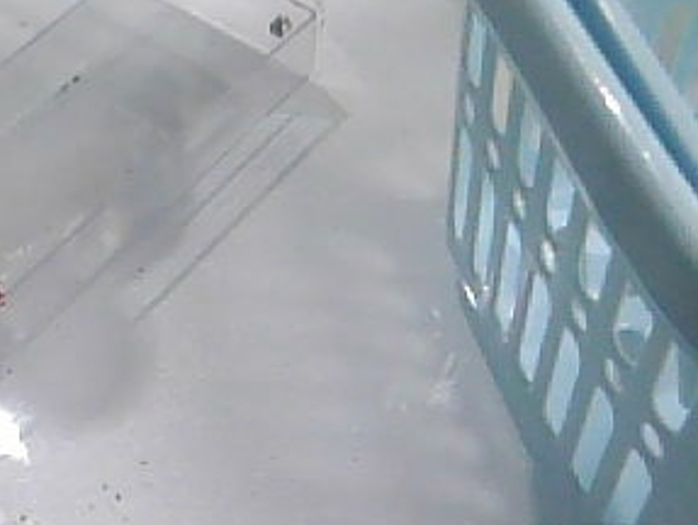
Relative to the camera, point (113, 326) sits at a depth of 41 centimeters.
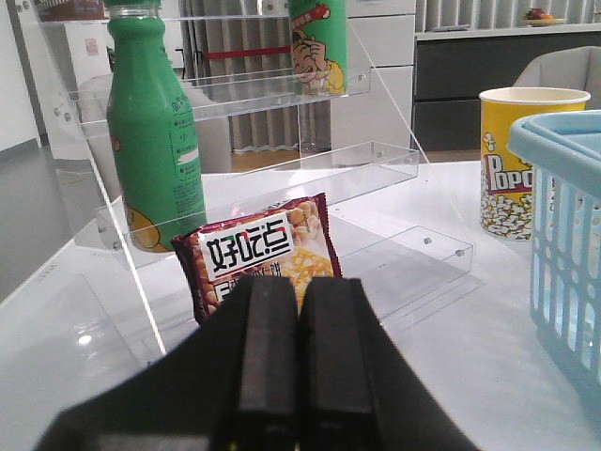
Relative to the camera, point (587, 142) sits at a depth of 39 centimeters.
